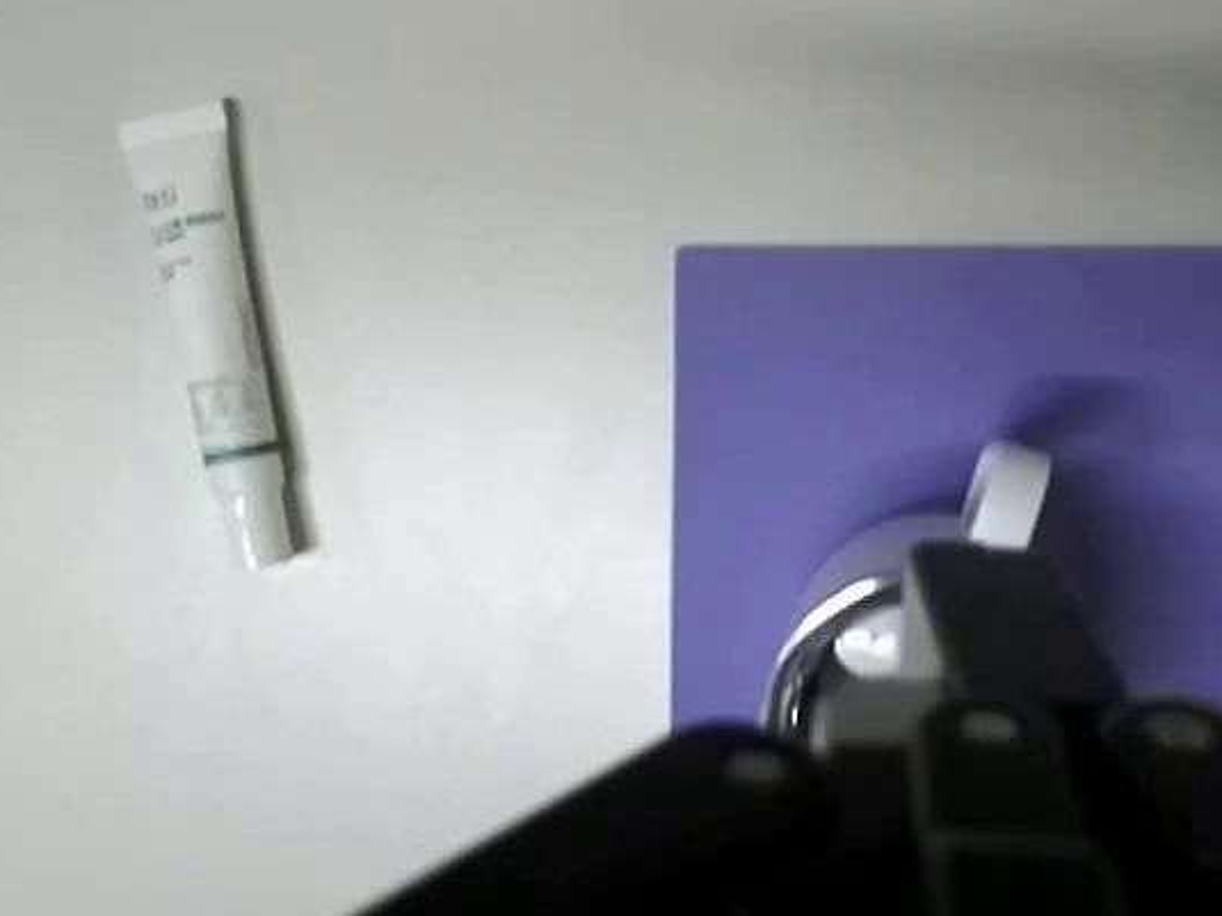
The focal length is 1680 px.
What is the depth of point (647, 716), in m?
0.52
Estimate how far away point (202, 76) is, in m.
0.51
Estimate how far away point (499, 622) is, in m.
0.52
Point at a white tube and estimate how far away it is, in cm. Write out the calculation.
Pixel: (179, 147)
Endpoints: (170, 114), (285, 558)
Span in pixels = sqrt((285 - 170)^2 + (558 - 114)^2) = 459 px
Physical span: about 14.0 cm
Depth = focal length * physical span / span in pixels = 1680 * 14.0 / 459 = 51.2 cm
